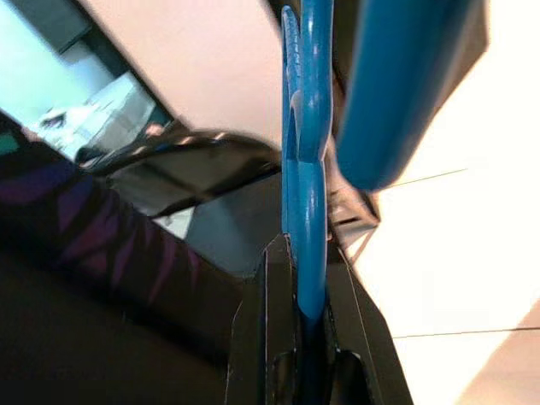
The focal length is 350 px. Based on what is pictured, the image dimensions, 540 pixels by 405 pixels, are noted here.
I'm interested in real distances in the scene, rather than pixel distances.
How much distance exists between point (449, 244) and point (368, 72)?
2.868ft

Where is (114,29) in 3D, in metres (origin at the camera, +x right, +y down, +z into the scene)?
(-0.347, -0.386, 0.760)

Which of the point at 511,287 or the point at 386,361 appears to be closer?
the point at 386,361

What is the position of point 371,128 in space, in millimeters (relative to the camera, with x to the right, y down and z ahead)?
(19, -14, 65)

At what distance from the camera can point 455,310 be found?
729mm

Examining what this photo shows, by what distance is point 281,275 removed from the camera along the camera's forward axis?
77mm

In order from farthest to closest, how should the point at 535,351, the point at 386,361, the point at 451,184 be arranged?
the point at 451,184
the point at 535,351
the point at 386,361

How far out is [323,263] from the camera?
71 mm

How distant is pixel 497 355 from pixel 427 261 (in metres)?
0.235

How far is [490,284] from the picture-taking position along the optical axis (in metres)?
0.725

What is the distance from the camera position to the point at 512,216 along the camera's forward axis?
2.586 ft

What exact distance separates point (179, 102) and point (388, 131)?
855 mm

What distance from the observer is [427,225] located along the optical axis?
2.879ft

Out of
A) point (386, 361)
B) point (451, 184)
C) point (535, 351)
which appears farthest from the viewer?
point (451, 184)

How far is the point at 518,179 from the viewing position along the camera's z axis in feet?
2.720

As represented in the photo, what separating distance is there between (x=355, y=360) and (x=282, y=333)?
0.014 metres

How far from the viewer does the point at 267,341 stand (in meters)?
0.065

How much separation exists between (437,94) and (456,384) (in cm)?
76.0

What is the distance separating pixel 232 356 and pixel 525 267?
846 mm

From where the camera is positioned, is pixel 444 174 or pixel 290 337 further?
pixel 444 174

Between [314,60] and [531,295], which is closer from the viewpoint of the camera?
[314,60]

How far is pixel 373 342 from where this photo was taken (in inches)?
2.59

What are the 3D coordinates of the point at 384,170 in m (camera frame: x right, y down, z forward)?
(0.023, -0.007, 0.070)
